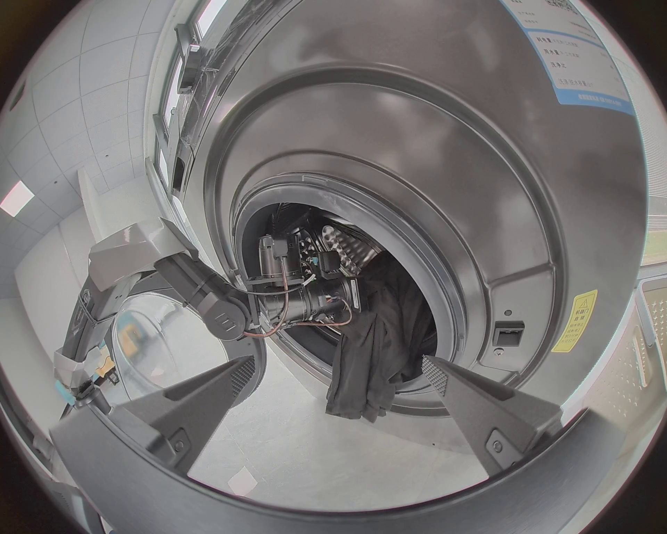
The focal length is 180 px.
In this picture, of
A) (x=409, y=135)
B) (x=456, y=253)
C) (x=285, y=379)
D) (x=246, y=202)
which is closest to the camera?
(x=409, y=135)

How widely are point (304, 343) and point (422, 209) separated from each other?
12.53 inches

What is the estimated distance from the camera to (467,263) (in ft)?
0.306

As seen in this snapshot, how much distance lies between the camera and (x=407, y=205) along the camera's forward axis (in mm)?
96

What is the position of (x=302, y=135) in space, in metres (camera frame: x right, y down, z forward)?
(-0.021, -0.087, 0.102)

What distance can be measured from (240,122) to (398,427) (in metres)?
0.549

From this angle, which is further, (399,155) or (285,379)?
(285,379)

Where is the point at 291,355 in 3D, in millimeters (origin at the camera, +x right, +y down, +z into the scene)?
(-98, 202, 383)

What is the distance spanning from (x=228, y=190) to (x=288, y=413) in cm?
71.5

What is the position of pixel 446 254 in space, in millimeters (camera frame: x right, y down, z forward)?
(67, -8, 98)

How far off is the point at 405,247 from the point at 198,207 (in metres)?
0.320

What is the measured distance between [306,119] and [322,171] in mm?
36

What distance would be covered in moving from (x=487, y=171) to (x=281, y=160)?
13.4cm

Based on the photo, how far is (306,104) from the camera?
8.6 cm

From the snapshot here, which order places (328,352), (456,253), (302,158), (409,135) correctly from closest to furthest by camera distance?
(409,135) < (456,253) < (302,158) < (328,352)

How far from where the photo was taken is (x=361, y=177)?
102mm

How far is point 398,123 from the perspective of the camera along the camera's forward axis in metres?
0.071

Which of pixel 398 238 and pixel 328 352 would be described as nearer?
pixel 398 238

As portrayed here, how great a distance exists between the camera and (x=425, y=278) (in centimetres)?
11.2

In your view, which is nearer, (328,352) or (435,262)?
(435,262)

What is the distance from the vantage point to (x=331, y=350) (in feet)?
1.094

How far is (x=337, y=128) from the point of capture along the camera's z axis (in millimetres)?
89

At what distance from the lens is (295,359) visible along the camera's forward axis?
383 mm
